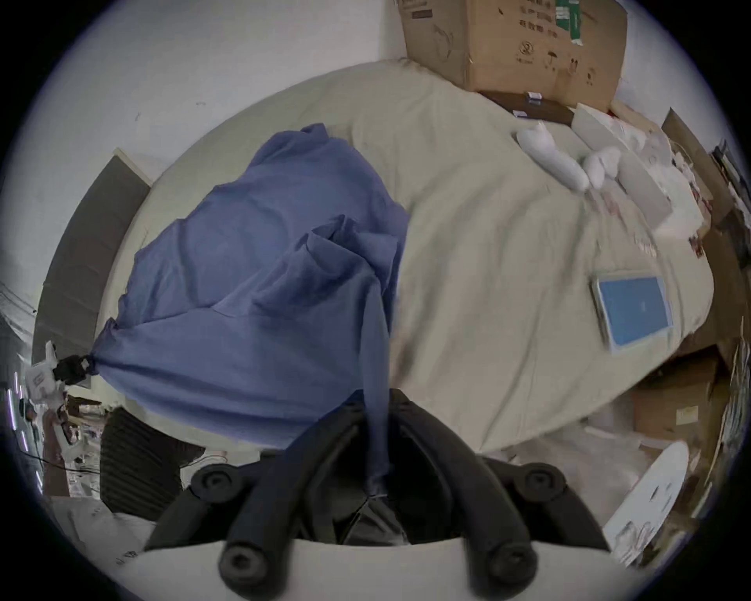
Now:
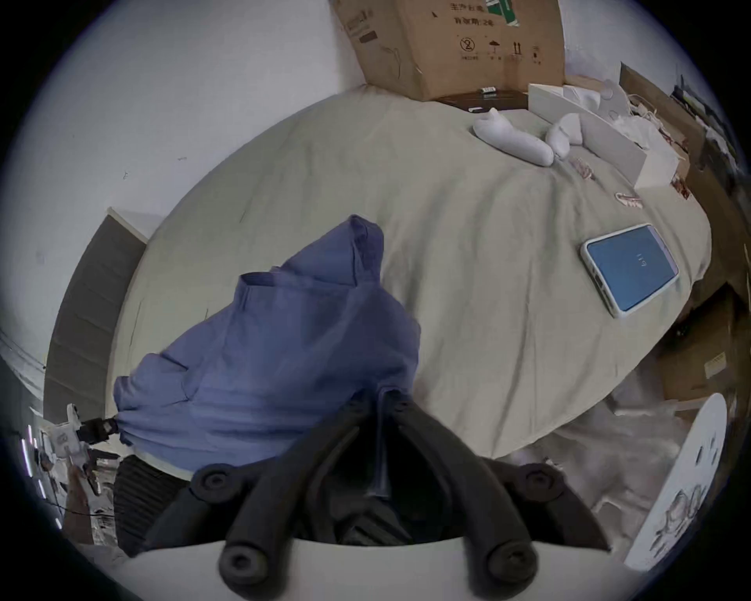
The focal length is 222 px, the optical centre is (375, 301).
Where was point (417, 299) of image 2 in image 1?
[438, 295]
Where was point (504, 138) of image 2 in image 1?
[546, 154]
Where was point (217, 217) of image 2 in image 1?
[232, 168]
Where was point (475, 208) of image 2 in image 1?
[505, 217]
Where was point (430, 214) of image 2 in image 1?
[462, 212]
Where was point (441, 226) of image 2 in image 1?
[470, 227]
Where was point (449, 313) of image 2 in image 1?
[465, 315]
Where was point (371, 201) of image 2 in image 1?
[403, 184]
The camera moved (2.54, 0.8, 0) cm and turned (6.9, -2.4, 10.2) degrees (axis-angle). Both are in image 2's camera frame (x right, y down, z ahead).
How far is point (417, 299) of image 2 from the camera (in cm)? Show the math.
Same point in image 1: (438, 295)
Lens distortion: small
With the camera's turn undone = (438, 295) rotated by (-6.9, 2.4, -10.2) degrees = (448, 310)
Shift in x = 448 - 417 = 31 px
Pixels from centre = 448 - 375 = 73 px
Depth = (focal length * move right - pixels from centre * move ahead) / shift = (222 * 2.54 - 73 * 0) / 31 = (563.88 - 0) / 31 = 563.88 / 31 = 18.2 cm
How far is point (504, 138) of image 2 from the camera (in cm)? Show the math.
Same point in image 1: (546, 154)
Lens distortion: too large to triangulate
Depth by eye ≈ 21.3 cm
